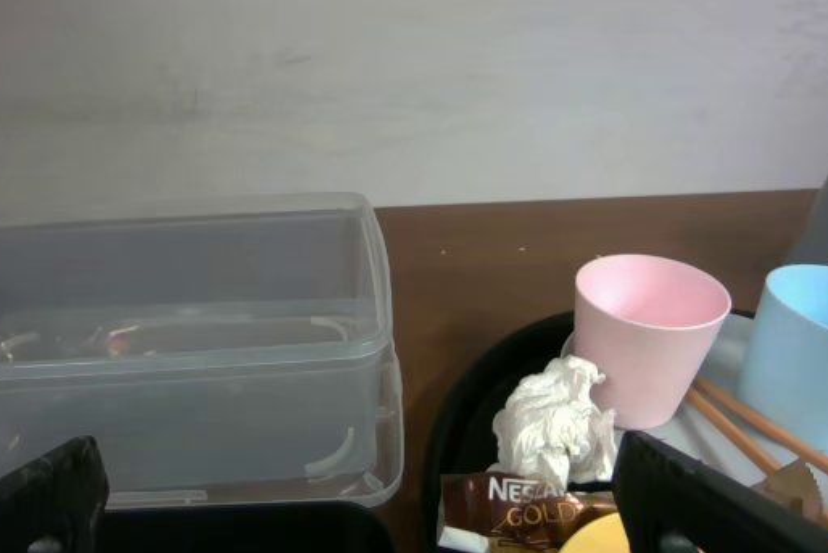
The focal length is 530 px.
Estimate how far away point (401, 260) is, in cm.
50.8
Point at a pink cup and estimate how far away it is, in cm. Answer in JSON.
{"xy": [654, 305], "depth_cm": 31.7}
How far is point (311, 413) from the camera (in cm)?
26.2
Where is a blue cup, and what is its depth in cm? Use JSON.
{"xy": [807, 381], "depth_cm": 27.5}
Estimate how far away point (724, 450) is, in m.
0.292
